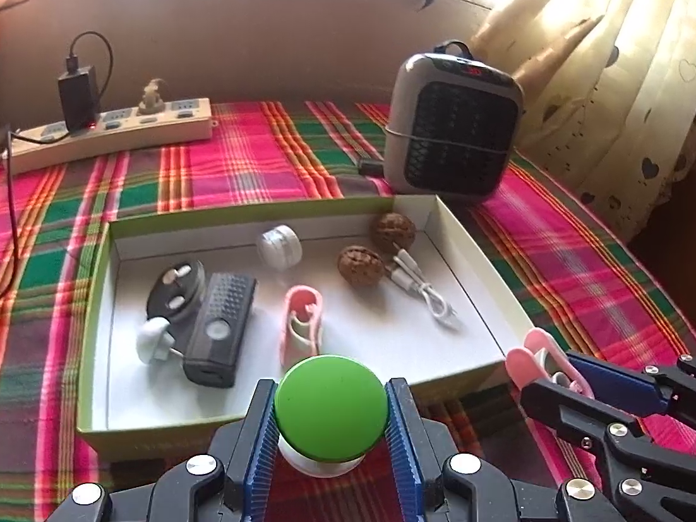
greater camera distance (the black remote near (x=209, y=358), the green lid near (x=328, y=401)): the black remote
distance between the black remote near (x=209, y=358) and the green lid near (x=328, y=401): 9.1 centimeters
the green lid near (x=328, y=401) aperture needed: 3.2 centimeters
